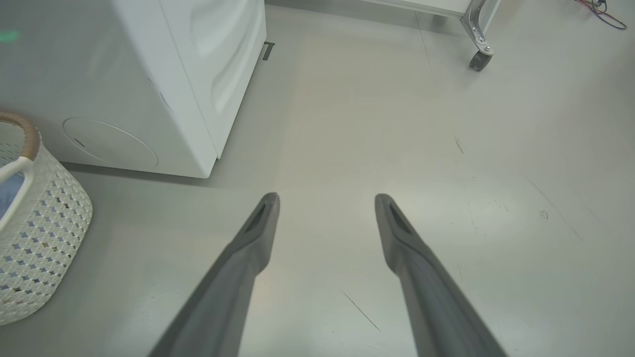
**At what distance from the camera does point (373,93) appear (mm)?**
549mm

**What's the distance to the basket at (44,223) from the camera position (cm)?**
24.6cm

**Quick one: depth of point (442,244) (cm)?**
36.6cm

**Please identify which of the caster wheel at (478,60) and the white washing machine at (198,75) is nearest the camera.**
the white washing machine

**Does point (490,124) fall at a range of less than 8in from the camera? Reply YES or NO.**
NO

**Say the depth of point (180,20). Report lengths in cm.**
23.2cm

